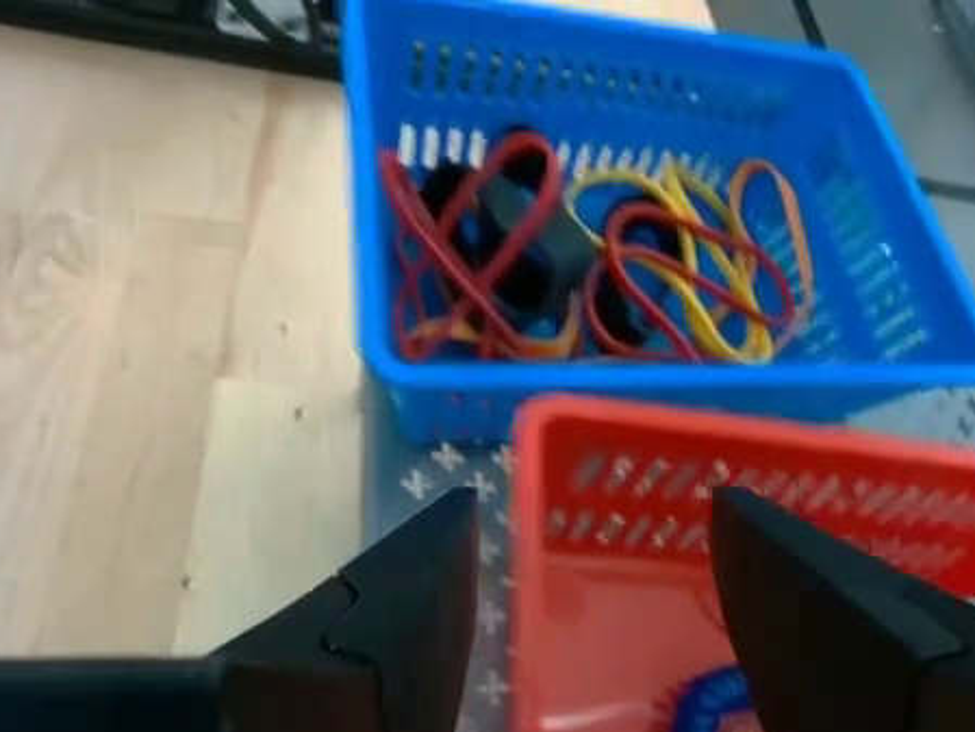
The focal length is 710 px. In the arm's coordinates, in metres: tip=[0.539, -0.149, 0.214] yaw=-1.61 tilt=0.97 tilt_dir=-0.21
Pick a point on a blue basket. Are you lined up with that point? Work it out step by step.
Blue basket: at (913, 283)
Spot straight below the gripper: (499, 630)
Error right in the picture ≈ 0.099 m
Error up in the picture ≈ 0.084 m
Picture right, in the arm's axes = (cos(yaw), sin(yaw)) = (cos(-1.61), sin(-1.61)) = (-0.039, -0.999)
Picture up, in the arm's axes = (-sin(yaw), cos(yaw)) = (0.999, -0.039)
Move = error right × picture right + error up × picture up = 0.099 × (-0.039, -0.999) + 0.084 × (0.999, -0.039) = (0.080, -0.102) m
Target = tip + move = (0.539, -0.149) + (0.080, -0.102) = (0.619, -0.251) m
Length of the move = √(0.080² + (-0.102)²) = 0.130 m
Lined up (within 0.02 m)? 0.130 ≥ 0.02, so no
